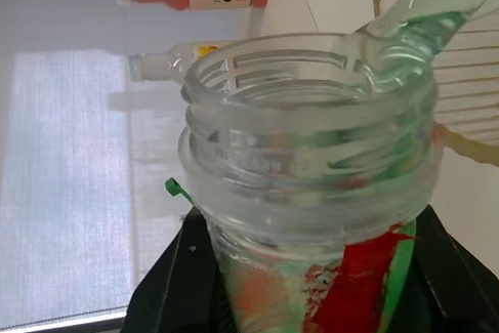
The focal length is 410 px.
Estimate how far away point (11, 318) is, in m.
0.689
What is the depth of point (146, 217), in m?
0.796
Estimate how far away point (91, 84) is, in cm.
88.0
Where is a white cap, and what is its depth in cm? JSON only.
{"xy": [146, 67], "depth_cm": 55.8}
